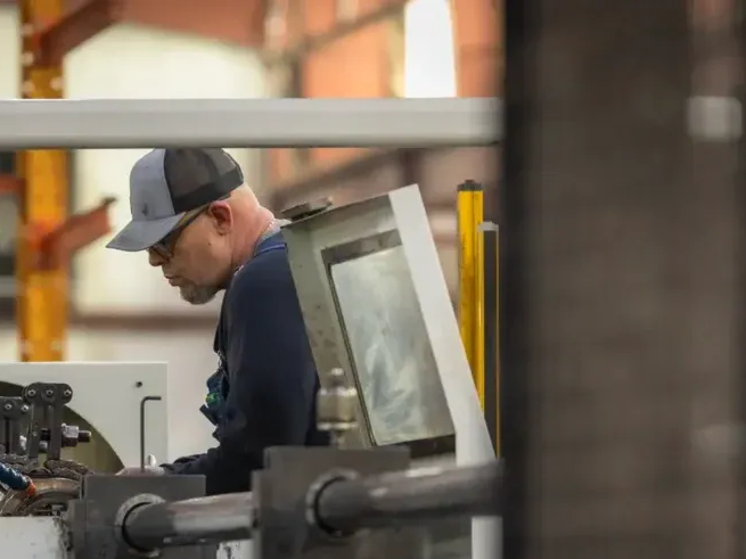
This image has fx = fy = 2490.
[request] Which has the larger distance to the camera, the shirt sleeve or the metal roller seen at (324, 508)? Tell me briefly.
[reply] Farther: the shirt sleeve
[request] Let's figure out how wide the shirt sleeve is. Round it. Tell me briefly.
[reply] About 17 cm, judging by the image.
